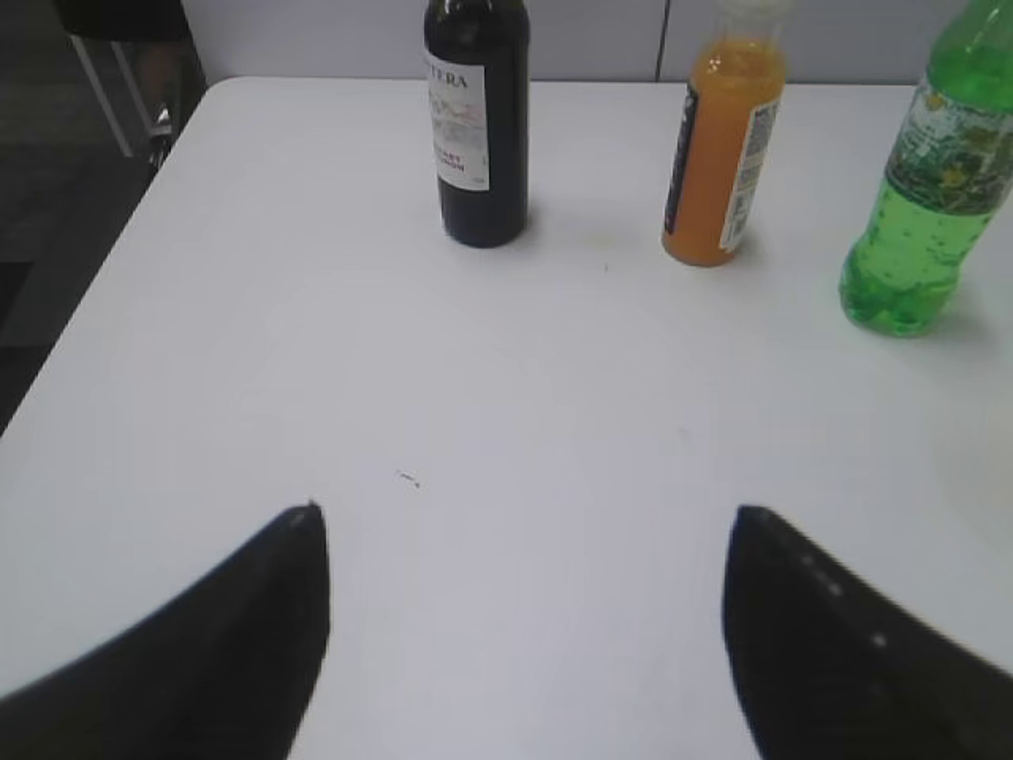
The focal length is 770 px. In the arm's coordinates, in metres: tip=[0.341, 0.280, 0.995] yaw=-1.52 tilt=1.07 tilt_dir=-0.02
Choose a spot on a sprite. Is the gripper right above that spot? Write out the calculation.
Sprite: at (928, 190)
Going straight down, the gripper lands: below the picture
Gap right in the picture ≈ 0.206 m
Gap up in the picture ≈ 0.248 m
Picture right, in the arm's axes = (cos(yaw), sin(yaw)) = (cos(-1.52), sin(-1.52)) = (0.051, -0.999)
Picture up, in the arm's axes = (-sin(yaw), cos(yaw)) = (0.999, 0.051)
Move = gap right × picture right + gap up × picture up = 0.206 × (0.051, -0.999) + 0.248 × (0.999, 0.051) = (0.258, -0.193) m
Goal = tip + move = (0.341, 0.280) + (0.258, -0.193) = (0.599, 0.087) m
Length of the move = √(0.258² + (-0.193)²) = 0.322 m
Lined up (within 0.02 m)? 0.322 ≥ 0.02, so no
